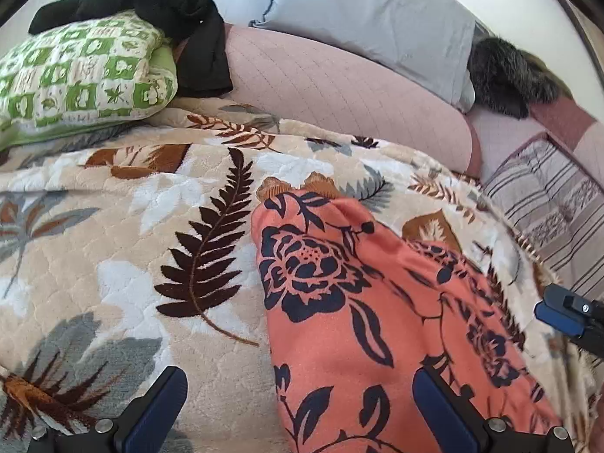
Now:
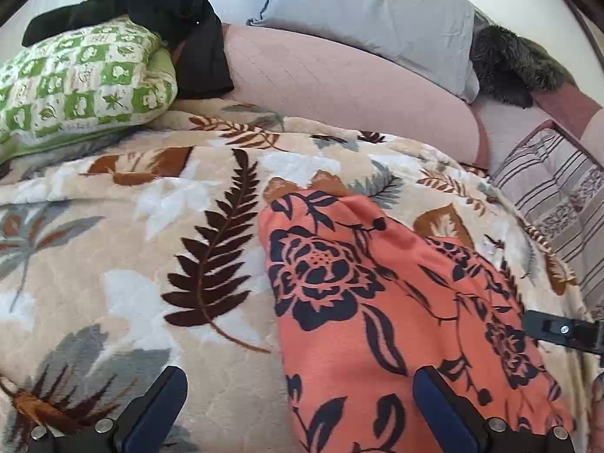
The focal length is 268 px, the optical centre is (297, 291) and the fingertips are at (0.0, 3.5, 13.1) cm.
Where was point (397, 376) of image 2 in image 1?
[384, 367]
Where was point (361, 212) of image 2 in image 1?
[350, 215]
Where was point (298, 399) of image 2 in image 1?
[285, 387]
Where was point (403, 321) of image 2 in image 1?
[389, 317]
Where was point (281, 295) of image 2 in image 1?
[271, 289]
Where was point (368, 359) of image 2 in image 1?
[355, 349]
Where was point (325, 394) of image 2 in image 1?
[313, 383]
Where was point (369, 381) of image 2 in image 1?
[356, 372]
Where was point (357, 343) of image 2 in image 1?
[344, 334]
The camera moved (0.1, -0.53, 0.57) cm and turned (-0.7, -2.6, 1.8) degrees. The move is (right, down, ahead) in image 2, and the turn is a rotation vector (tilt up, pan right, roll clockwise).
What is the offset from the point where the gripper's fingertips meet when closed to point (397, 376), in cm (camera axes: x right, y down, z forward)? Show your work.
In image 1: (384, 367)
Lens distortion: too large to triangulate
Depth ≈ 11.5 cm
Right of the camera ≈ 4.7 cm
Down from the camera ≈ 4.0 cm
Offset = (right, down, depth) − fingertips = (4.7, 4.0, 11.5) − (0.0, 3.5, 13.1) = (4.7, 0.5, -1.6) cm
Would the fingertips close on that exact spot? maybe
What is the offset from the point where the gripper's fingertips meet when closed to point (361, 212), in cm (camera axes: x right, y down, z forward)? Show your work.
In image 1: (350, 215)
Lens distortion: small
With the camera's turn undone = (350, 215) rotated by (0.7, 2.6, -1.8) degrees = (360, 209)
Parallax in y = 209 − 212 = -3 px, too small to triangulate
Depth ≈ 18.7 cm
Right of the camera ≈ 4.7 cm
Down from the camera ≈ -5.8 cm
Offset = (right, down, depth) − fingertips = (4.7, -5.8, 18.7) − (0.0, 3.5, 13.1) = (4.7, -9.3, 5.6) cm
Would the fingertips close on that exact spot? no
